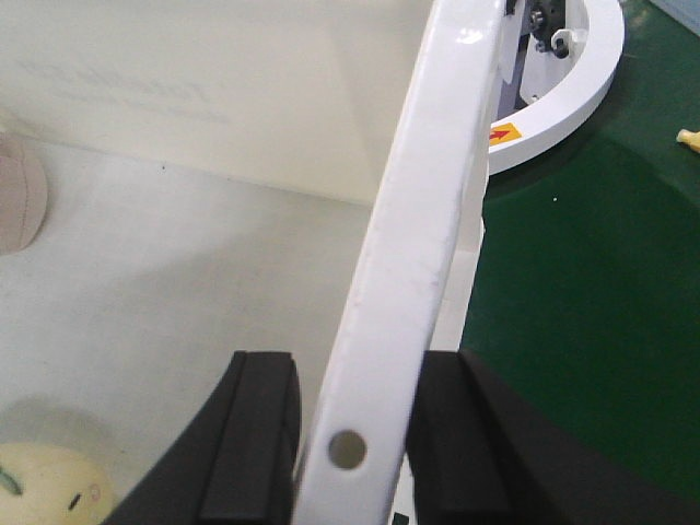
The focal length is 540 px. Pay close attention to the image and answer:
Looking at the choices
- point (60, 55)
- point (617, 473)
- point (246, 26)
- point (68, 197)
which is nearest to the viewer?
point (617, 473)

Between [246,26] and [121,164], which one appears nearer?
[246,26]

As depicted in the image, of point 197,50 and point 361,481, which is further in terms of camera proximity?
point 197,50

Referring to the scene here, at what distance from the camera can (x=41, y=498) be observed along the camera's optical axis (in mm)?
253

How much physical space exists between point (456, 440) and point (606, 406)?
0.39 metres

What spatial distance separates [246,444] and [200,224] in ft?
0.98

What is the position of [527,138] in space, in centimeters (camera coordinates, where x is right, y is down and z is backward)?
(17.6, -10.9, -53.7)

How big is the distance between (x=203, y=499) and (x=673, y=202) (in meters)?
0.58

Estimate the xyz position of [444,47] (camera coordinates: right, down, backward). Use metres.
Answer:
(0.021, -0.044, -0.118)

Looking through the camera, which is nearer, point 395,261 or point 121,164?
point 395,261

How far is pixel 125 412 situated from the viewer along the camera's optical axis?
32.1cm

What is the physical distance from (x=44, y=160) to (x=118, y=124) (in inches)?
3.41

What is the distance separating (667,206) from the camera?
0.53 metres

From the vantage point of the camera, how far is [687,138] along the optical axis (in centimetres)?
56.8

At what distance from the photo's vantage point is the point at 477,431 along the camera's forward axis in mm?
86

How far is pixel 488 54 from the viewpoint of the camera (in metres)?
0.12

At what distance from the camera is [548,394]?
1.397 ft

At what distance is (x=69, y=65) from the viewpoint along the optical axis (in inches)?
11.59

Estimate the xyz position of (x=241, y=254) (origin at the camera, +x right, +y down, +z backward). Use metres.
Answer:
(-0.070, 0.004, -0.351)

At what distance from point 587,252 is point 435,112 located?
448 mm

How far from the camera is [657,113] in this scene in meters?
0.62

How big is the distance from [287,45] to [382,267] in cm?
16.7

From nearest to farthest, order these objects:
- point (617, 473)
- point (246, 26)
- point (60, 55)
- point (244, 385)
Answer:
point (617, 473) < point (244, 385) < point (246, 26) < point (60, 55)
